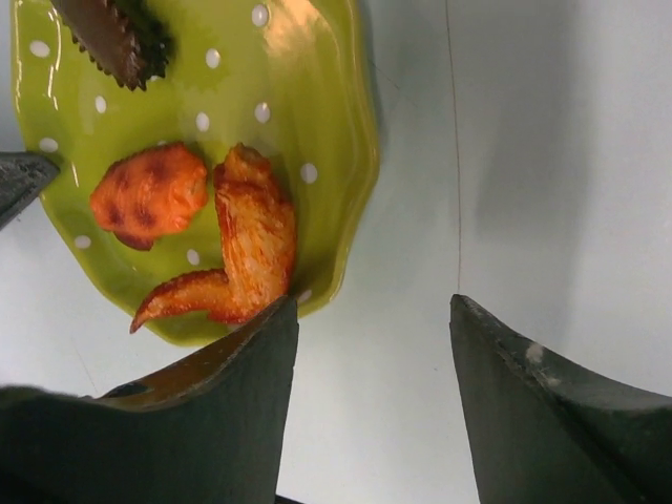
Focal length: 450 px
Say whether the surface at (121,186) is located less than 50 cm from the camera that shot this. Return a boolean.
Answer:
True
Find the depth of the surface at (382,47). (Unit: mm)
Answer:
159
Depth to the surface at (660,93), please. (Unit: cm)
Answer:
12.2
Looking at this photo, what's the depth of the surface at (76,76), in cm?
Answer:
22.4
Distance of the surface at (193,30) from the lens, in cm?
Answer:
18.2
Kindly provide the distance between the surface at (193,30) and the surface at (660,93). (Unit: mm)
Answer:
166
